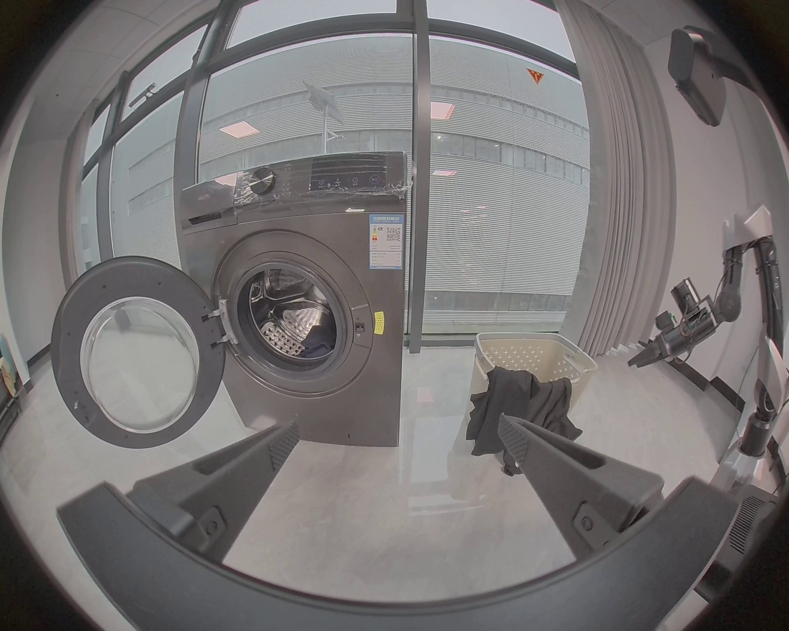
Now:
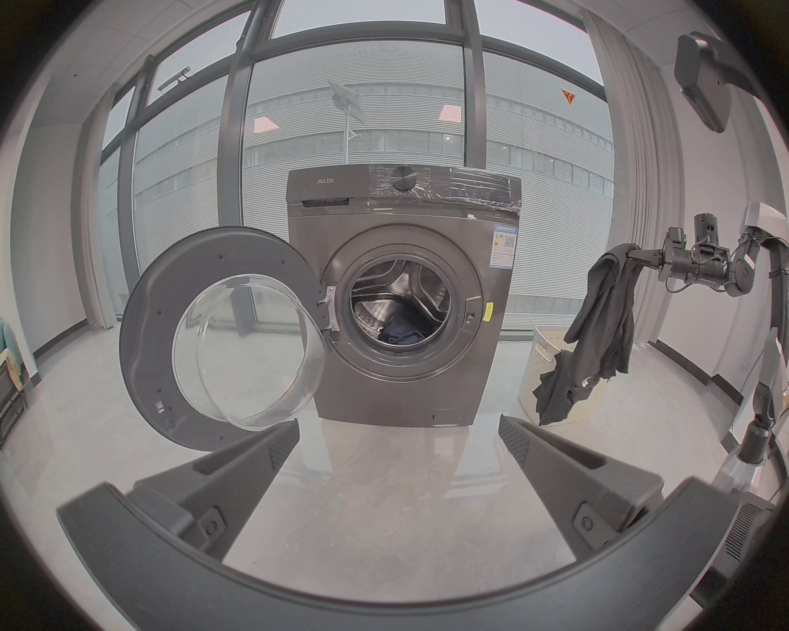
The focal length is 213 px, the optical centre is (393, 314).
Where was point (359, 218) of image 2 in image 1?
[232, 230]
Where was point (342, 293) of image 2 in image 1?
[236, 305]
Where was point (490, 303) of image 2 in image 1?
[379, 312]
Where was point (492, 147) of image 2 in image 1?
[441, 134]
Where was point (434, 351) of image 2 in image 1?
[329, 367]
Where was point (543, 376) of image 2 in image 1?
[474, 397]
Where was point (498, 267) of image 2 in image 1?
[380, 268]
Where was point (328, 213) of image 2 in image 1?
[209, 229]
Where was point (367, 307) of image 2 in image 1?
[292, 315]
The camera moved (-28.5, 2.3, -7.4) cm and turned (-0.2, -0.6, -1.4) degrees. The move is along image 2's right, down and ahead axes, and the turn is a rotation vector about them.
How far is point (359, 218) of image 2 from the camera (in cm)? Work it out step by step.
Same point in image 1: (232, 230)
Lens distortion: too large to triangulate
Estimated depth ≈ 48.1 cm
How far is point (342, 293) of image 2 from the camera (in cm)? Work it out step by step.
Same point in image 1: (236, 305)
Lens distortion: too large to triangulate
Estimated depth ≈ 56.2 cm
